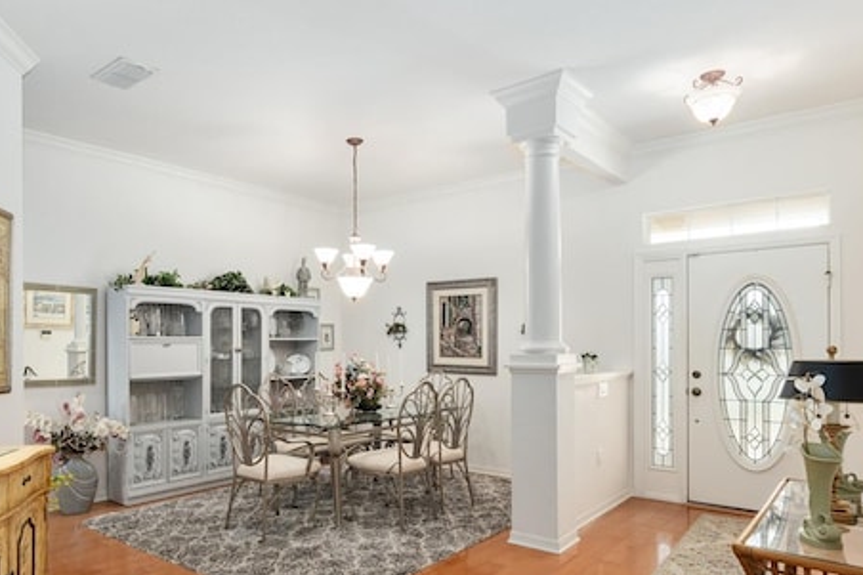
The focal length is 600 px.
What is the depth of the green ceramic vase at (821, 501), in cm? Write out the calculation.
Edge pixels: (820, 441), (821, 548)
Physical size ≈ 36.8 cm
Apparent size = sqrt((821 - 820)^2 + (548 - 441)^2) = 107 px
Distance from the camera = focal length * physical size / apparent size = 600 * 36.8 / 107 = 206.4 cm
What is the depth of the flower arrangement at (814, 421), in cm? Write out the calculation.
Edge pixels: (807, 374), (822, 457)
Physical size ≈ 30.4 cm
Apparent size = sqrt((822 - 807)^2 + (457 - 374)^2) = 84 px
Distance from the camera = focal length * physical size / apparent size = 600 * 30.4 / 84 = 217.1 cm
